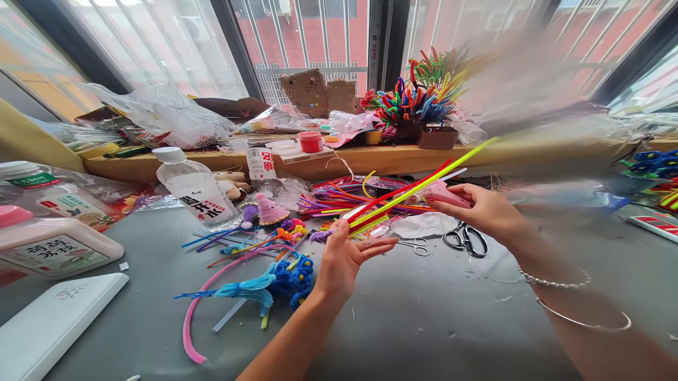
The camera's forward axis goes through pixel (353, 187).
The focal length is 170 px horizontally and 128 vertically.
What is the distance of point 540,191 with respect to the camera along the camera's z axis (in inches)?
17.19

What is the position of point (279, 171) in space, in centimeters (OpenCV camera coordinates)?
(-22.0, -6.3, 49.7)

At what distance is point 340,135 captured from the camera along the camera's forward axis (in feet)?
2.09

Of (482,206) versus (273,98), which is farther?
(273,98)

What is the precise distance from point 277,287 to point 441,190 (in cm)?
28.9

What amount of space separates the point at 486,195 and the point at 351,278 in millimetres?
206

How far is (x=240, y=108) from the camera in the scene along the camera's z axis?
733mm

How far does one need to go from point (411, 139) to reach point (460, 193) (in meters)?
0.46

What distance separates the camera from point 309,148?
0.43 meters

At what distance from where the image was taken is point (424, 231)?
13.86 inches

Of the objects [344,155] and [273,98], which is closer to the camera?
[344,155]

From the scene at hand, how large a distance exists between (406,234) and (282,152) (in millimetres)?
397

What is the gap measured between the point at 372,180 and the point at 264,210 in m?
0.29

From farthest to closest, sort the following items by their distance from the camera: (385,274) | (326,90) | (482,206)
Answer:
(326,90)
(385,274)
(482,206)

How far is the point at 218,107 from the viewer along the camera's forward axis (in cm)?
72.7

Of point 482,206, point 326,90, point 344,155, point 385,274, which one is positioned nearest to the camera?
point 482,206

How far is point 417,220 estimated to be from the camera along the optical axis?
37.5 cm

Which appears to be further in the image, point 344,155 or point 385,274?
point 344,155

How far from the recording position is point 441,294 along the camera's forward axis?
246mm

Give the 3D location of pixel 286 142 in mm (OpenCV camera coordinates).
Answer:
(-194, -175, 481)

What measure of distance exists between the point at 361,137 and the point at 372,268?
47.8 centimetres

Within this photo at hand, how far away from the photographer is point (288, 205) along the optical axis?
1.305 ft

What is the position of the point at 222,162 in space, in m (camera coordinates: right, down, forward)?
(-0.382, -0.100, 0.489)
